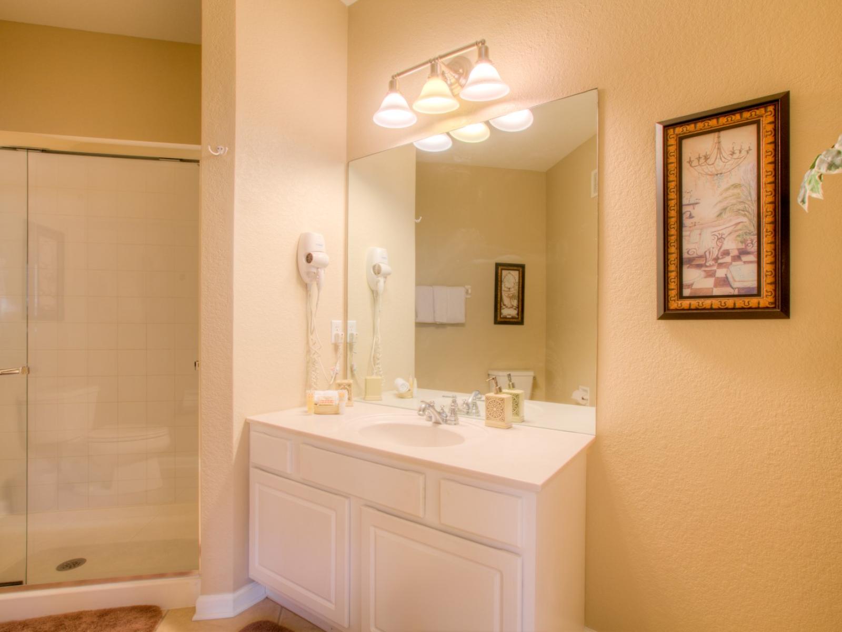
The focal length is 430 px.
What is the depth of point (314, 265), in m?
2.035
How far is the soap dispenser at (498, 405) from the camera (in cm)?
166.1
